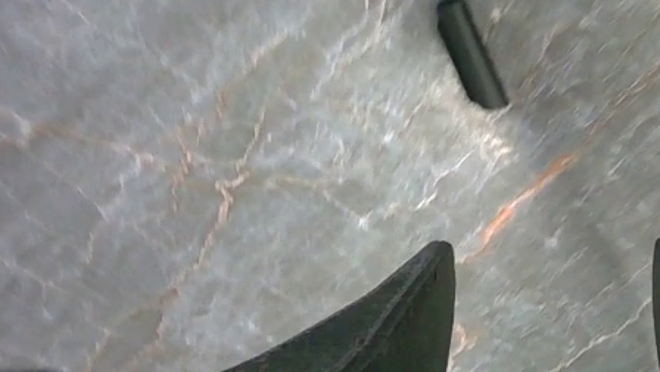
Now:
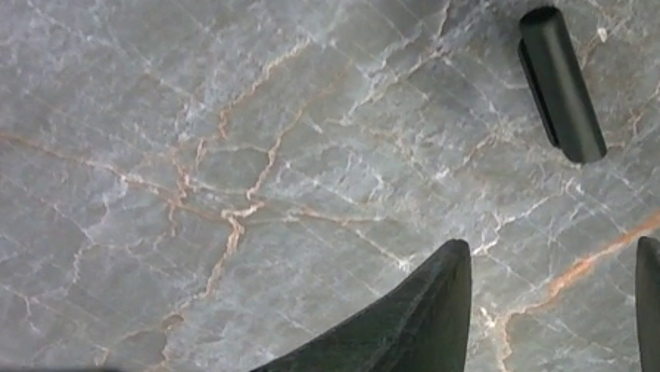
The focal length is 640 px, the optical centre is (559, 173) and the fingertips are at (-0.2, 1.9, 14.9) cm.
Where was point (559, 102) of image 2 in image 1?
[472, 69]
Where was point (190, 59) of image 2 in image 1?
[198, 53]
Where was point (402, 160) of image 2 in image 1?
[358, 126]
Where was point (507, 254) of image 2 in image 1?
[445, 206]
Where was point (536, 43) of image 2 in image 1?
[450, 23]
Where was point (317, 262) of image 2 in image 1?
[292, 225]
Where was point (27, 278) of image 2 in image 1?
[46, 261]
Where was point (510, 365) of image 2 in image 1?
[457, 318]
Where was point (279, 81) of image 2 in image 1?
[263, 67]
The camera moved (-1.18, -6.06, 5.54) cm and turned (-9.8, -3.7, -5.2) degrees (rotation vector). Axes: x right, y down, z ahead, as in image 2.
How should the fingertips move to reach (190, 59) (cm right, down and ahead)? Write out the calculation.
Match in image 1: (198, 53)
Lens distortion: small
Without the rotation = (198, 53) rotated by (9.8, 3.7, 5.2) degrees = (251, -91)
Disparity in y = -91 - 59 = -150 px
Pixels from centre = -91 - 173 = -264 px
Depth = (focal length × move down - pixels from centre × move ahead) / disparity = (640 × (-6.06) - (-264) × 5.54) / (-150) = (-3878.4 - (-1462.56)) / (-150) = -2415.84 / (-150) = 16.1 cm
Right of the camera = (x - centre x) × depth / focal length = (190 - 559) × 16.1 / 640 = -9.3 cm
Down from the camera = (y - centre y) × depth / focal length = (59 - 173) × 16.1 / 640 = -2.9 cm
Offset = (right, down, depth) - fingertips = (-9.3, -2.9, 16.1) - (-0.2, 1.9, 14.9) = (-9.1, -4.8, 1.2) cm
Would the fingertips close on that exact spot? no
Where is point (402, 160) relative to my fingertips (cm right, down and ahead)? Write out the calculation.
Match in image 1: (358, 126)
Lens distortion: small
Without the rotation = (358, 126) rotated by (9.8, 3.7, 5.2) degrees = (407, -1)
Disparity in y = -1 - 160 = -161 px
Pixels from centre = -1 - 173 = -174 px
Depth = (focal length × move down - pixels from centre × move ahead) / disparity = (640 × (-6.06) - (-174) × 5.54) / (-161) = (-3878.4 - (-963.96)) / (-161) = -2914.44 / (-161) = 18.1 cm
Right of the camera = (x - centre x) × depth / focal length = (402 - 559) × 18.1 / 640 = -4.4 cm
Down from the camera = (y - centre y) × depth / focal length = (160 - 173) × 18.1 / 640 = -0.4 cm
Offset = (right, down, depth) - fingertips = (-4.4, -0.4, 18.1) - (-0.2, 1.9, 14.9) = (-4.2, -2.3, 3.2) cm
Would the fingertips close on that exact spot? no
